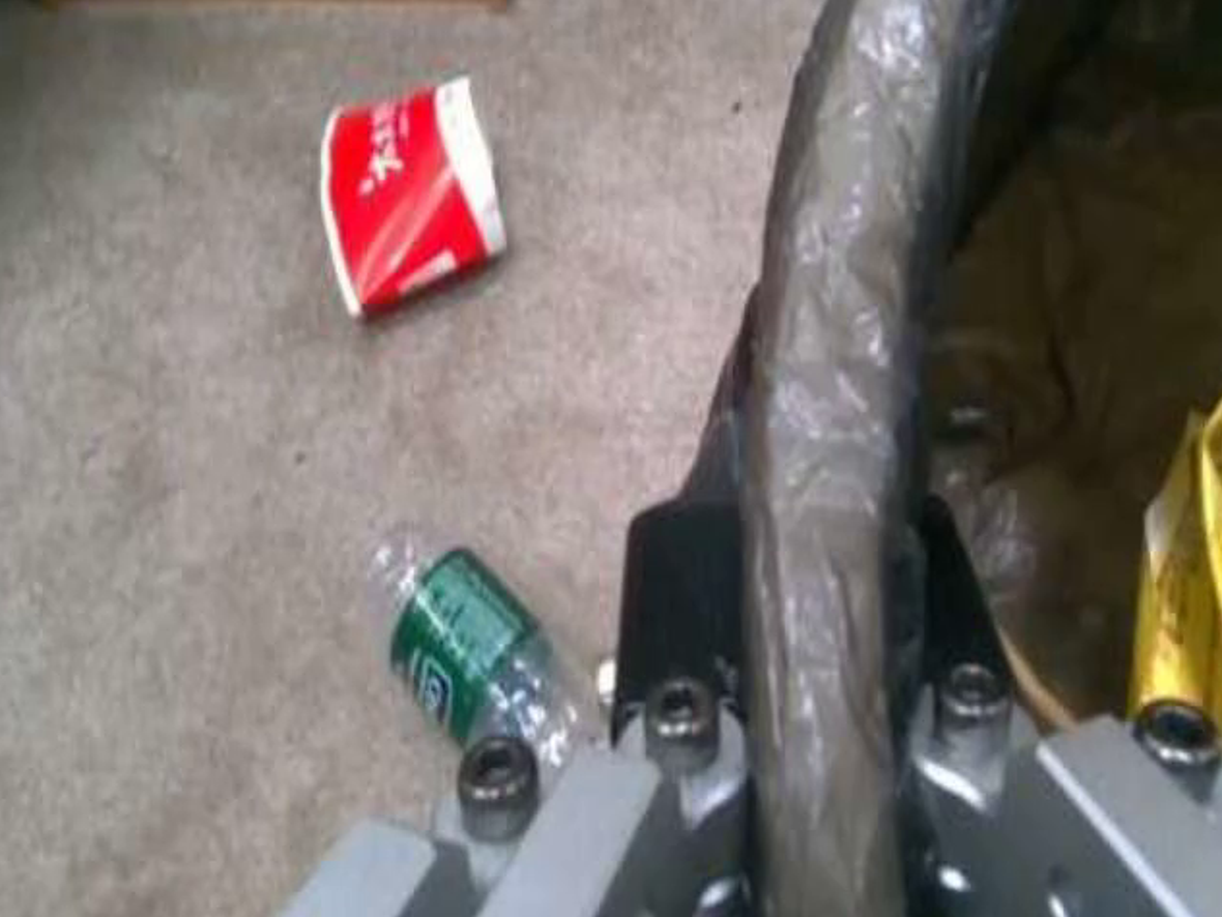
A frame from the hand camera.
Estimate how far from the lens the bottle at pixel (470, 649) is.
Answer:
44.6 cm
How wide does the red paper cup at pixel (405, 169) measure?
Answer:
10.9 cm
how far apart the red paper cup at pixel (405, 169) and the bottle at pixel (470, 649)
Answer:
28.1 cm
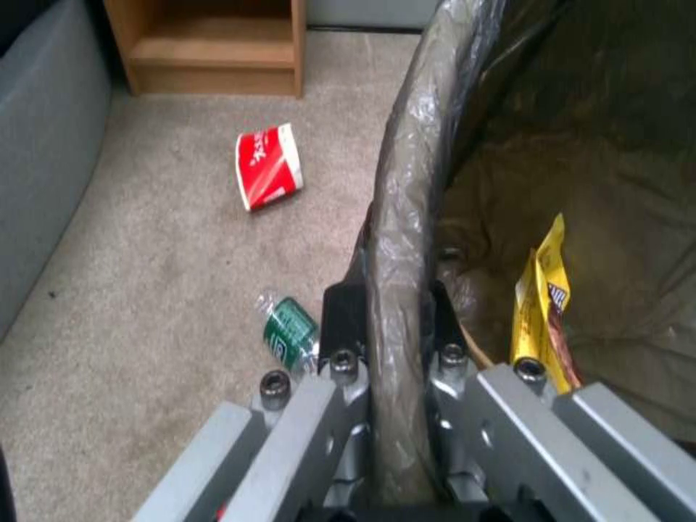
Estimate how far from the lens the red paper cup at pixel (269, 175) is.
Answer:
62.0 cm
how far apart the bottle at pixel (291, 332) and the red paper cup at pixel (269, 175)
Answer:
25.3 cm
